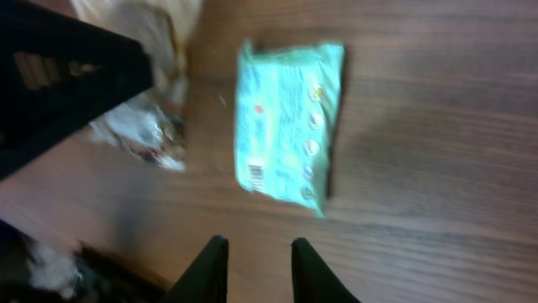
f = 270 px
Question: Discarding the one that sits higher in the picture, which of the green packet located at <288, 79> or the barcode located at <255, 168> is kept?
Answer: the barcode

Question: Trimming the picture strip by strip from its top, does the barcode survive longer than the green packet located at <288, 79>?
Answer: yes

